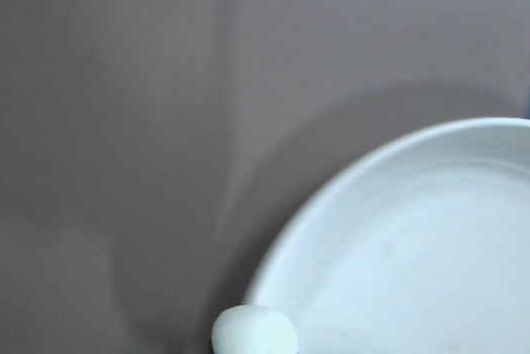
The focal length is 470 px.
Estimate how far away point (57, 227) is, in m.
0.190
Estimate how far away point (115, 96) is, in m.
0.193
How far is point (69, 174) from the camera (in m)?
0.191
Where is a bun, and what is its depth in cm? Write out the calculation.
Location: (253, 333)
Edges: (212, 329), (295, 329)
Apparent size = 295 - 212 = 83 px
Actual size ≈ 2.7 cm
Distance = focal length * actual size / apparent size = 470 * 2.7 / 83 = 15.3 cm
